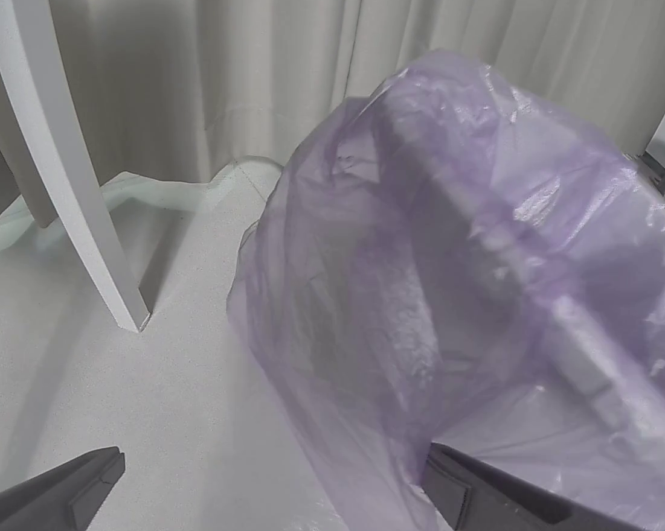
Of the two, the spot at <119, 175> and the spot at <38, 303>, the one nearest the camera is the spot at <38, 303>.
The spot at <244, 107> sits 425 millimeters from the camera.
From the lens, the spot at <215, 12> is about 292 millimeters away.
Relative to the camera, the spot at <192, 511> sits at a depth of 183 millimeters.
